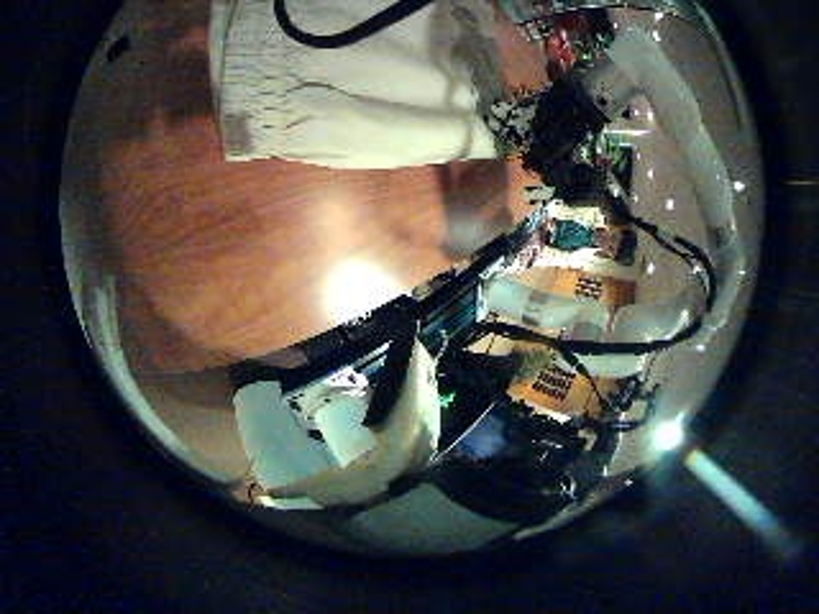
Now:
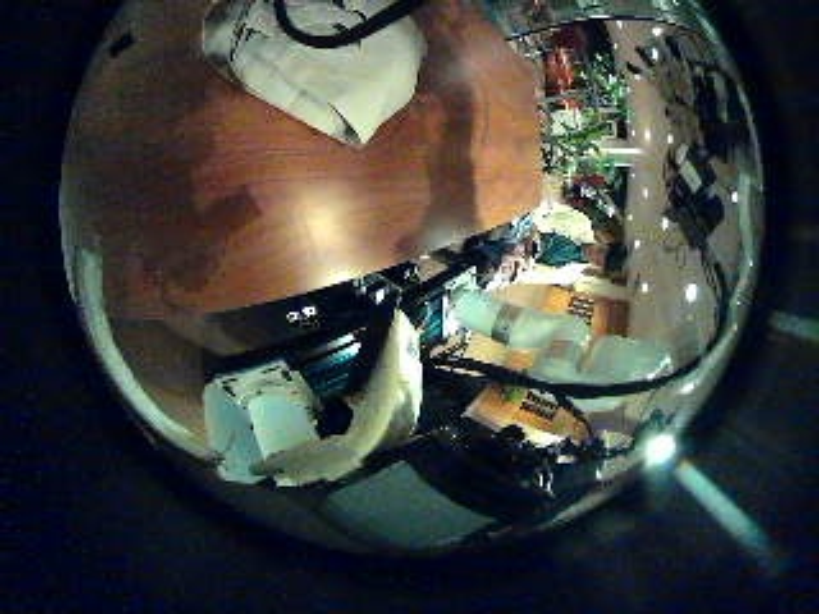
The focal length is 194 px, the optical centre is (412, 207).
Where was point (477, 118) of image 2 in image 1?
hidden
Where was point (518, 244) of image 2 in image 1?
[534, 233]
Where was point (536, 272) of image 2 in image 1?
[551, 256]
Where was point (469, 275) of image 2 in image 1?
[499, 264]
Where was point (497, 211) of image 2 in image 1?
[524, 205]
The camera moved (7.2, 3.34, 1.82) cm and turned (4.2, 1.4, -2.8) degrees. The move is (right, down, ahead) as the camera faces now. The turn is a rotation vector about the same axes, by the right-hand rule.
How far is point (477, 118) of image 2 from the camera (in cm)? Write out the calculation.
Same point in image 1: hidden, so can't triangulate
Estimated depth ≈ 37.4 cm
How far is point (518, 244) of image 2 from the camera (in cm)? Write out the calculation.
Same point in image 1: (534, 233)
Lens distortion: too large to triangulate
Estimated depth ≈ 81.9 cm
